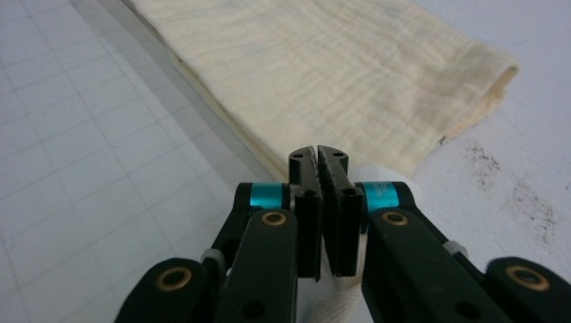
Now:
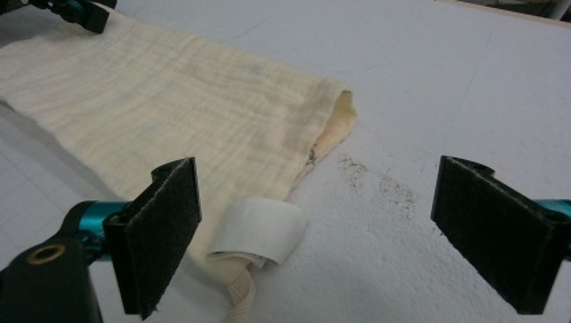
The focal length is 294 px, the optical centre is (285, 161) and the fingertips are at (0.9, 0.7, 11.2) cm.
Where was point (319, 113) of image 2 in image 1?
[470, 87]
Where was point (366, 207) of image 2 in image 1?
[495, 213]
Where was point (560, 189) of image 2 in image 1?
out of view
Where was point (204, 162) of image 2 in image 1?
[318, 107]
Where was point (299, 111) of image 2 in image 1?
[437, 77]
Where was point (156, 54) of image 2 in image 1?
out of view
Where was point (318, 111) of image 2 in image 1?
[469, 83]
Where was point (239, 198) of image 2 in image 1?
[362, 163]
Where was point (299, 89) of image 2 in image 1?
[443, 49]
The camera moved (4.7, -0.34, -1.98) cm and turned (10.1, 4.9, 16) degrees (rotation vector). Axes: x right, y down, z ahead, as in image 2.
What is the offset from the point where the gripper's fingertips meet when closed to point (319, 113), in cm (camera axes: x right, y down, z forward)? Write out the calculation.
Same point in image 1: (470, 87)
Lens distortion: small
With the camera's turn undone = (470, 87) rotated by (-10.1, -4.9, -16) degrees = (412, 101)
Shift in x = 412 − 319 = 93 px
Pixels from centre = 412 − 285 = 127 px
Depth = (focal length × move right − pixels from centre × move ahead) ÷ shift = (294 × 4.7 − 127 × (-1.98)) ÷ 93 = (1381.8 − (-251.46)) ÷ 93 = 1633.26 ÷ 93 = 17.6 cm
Right of the camera = (x − centre x) × depth ÷ focal length = (319 − 285) × 17.6 ÷ 294 = 2.0 cm
Down from the camera = (y − centre y) × depth ÷ focal length = (113 − 161) × 17.6 ÷ 294 = -2.9 cm
From the fingertips = (right, down, depth) − fingertips = (2.0, -2.9, 17.6) − (0.9, 0.7, 11.2) = (1.1, -3.6, 6.4) cm
Is that point where the fingertips would close? no
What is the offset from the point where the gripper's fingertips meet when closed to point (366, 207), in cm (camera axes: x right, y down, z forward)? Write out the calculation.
Same point in image 1: (495, 213)
Lens distortion: small
With the camera's turn undone = (495, 213) rotated by (-10.1, -4.9, -16) degrees = (478, 207)
Shift in x = 478 − 366 = 112 px
Pixels from centre = 478 − 285 = 193 px
Depth = (focal length × move right − pixels from centre × move ahead) ÷ shift = (294 × 4.7 − 193 × (-1.98)) ÷ 112 = (1381.8 − (-382.14)) ÷ 112 = 1763.94 ÷ 112 = 15.7 cm
Right of the camera = (x − centre x) × depth ÷ focal length = (366 − 285) × 15.7 ÷ 294 = 4.3 cm
Down from the camera = (y − centre y) × depth ÷ focal length = (207 − 161) × 15.7 ÷ 294 = 2.5 cm
From the fingertips = (right, down, depth) − fingertips = (4.3, 2.5, 15.7) − (0.9, 0.7, 11.2) = (3.4, 1.8, 4.5) cm
Is that point where the fingertips would close? no
